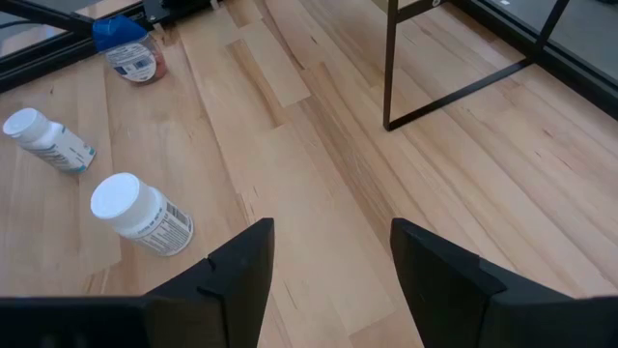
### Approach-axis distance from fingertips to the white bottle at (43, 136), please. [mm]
256 millimeters

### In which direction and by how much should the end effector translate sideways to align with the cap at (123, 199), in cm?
16.1 centimeters to the left

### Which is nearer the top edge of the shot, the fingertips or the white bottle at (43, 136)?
the white bottle at (43, 136)

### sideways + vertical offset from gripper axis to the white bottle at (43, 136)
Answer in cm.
31.3 centimeters to the left, 2.9 centimeters down

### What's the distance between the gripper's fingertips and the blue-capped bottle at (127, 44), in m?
0.448 meters

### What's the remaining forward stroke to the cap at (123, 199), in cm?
13.8 centimeters

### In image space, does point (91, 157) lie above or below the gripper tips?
above

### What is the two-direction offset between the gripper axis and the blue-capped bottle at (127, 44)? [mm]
253 millimeters to the left, 72 millimeters up

